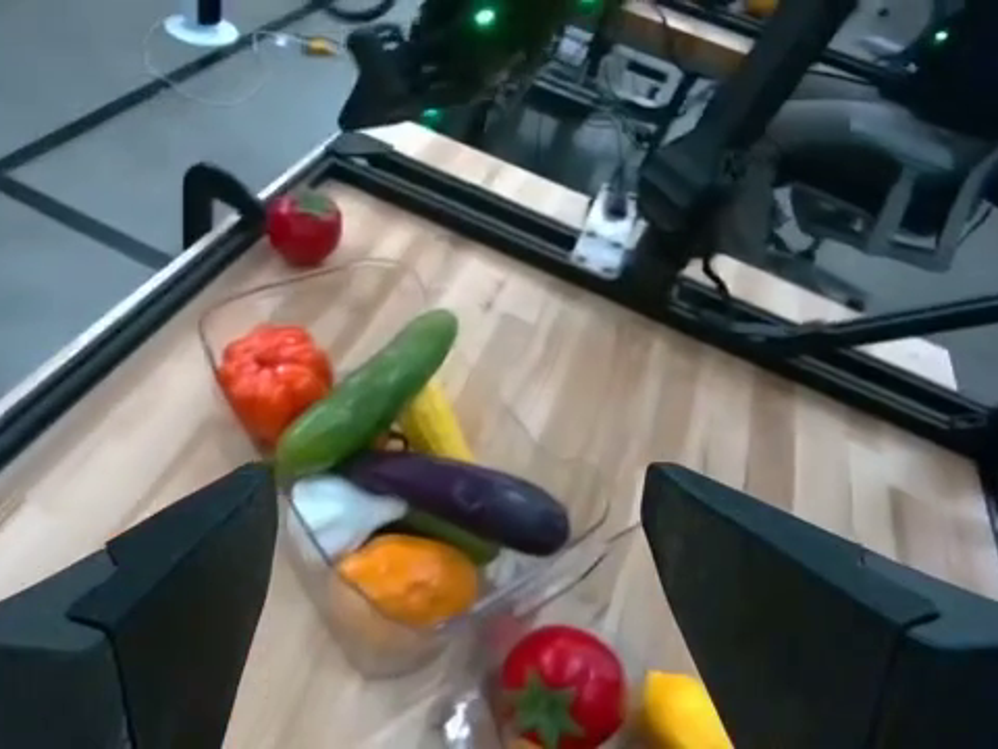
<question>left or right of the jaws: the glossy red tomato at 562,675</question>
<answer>That's right.</answer>
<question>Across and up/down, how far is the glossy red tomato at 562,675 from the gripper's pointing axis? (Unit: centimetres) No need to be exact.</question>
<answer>Go 7 centimetres right and 22 centimetres down.</answer>
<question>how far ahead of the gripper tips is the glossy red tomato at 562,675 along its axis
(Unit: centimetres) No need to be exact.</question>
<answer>About 19 centimetres along the axis.</answer>
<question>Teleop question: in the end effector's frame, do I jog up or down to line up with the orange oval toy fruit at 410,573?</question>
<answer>You'd move down.</answer>
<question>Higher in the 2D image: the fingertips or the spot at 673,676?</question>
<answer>In the 2D image, the fingertips appear higher than the spot at 673,676.</answer>
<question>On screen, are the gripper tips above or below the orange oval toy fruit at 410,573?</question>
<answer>In the frame, the gripper tips are above the orange oval toy fruit at 410,573.</answer>
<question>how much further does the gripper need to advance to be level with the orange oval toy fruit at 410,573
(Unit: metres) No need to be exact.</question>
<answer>0.23 metres.</answer>
